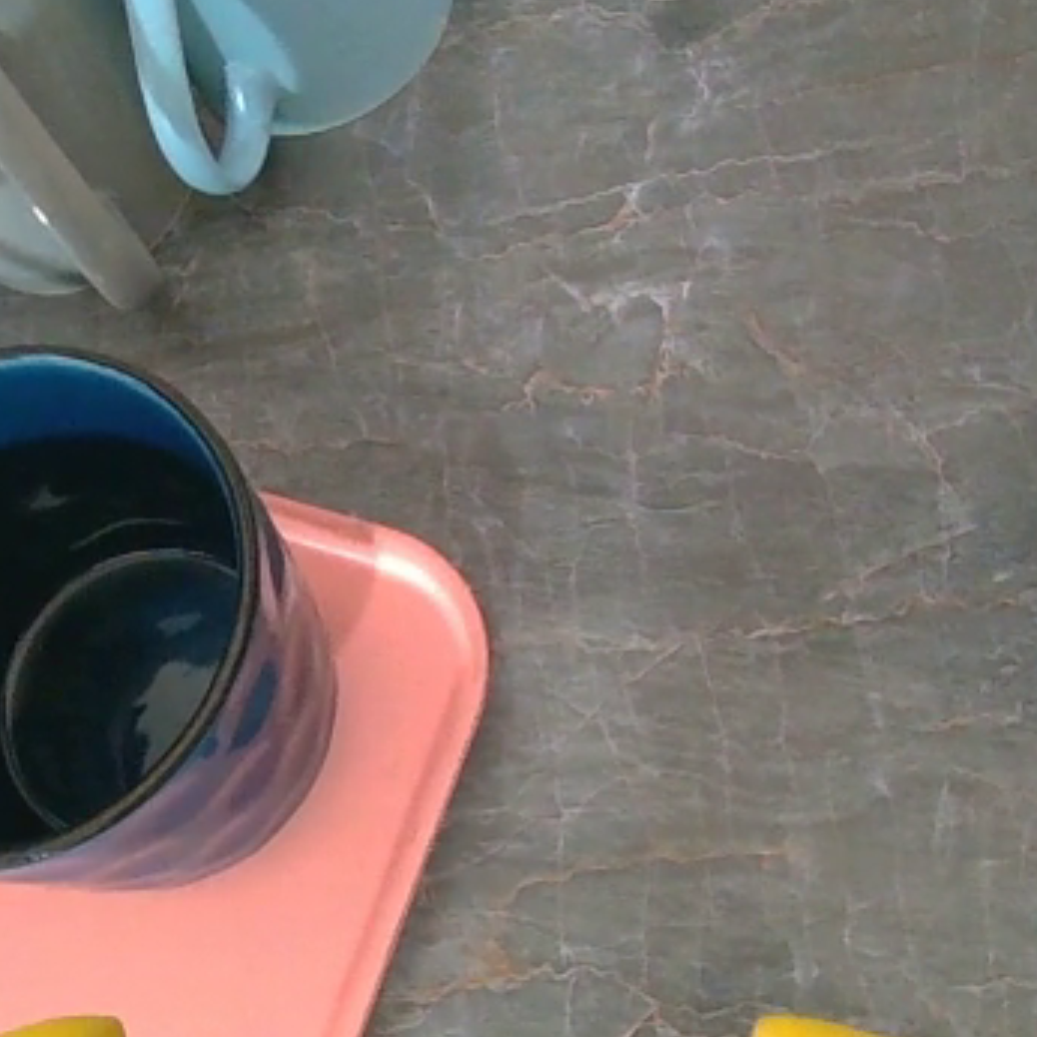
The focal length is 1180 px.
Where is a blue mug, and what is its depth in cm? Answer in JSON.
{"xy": [313, 19], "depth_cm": 29.7}
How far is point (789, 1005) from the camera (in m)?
0.24
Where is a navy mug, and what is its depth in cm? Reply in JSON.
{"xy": [34, 648], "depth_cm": 25.5}
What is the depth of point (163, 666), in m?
0.26
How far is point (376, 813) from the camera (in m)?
0.27
